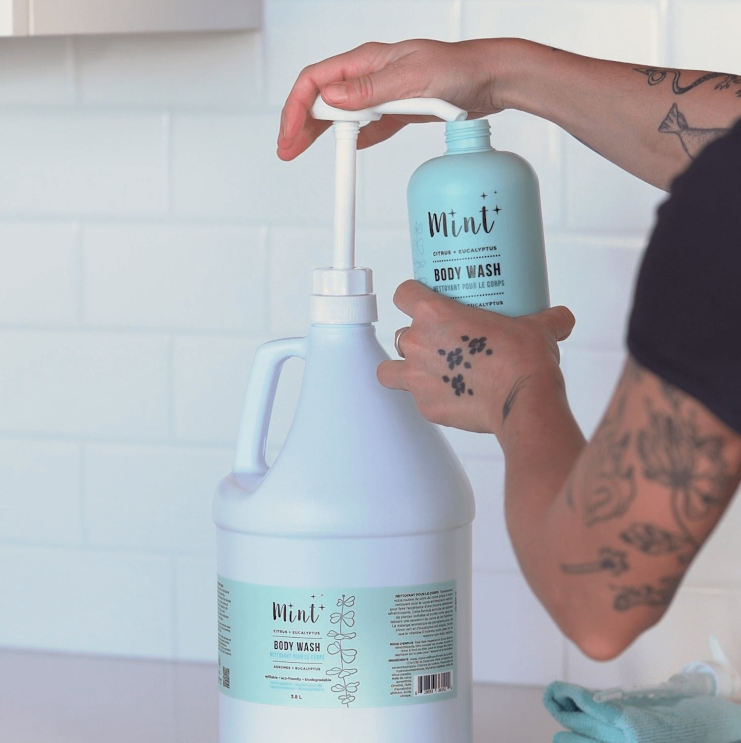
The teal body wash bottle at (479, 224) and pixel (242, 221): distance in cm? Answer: 42.1 cm
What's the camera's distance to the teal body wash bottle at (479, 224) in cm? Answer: 95.8 cm
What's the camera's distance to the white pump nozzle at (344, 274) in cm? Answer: 104.5 cm
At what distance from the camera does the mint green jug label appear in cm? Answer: 100.9 cm
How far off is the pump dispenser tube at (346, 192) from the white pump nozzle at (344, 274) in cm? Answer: 5.0 cm
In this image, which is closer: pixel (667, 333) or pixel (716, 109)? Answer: pixel (667, 333)
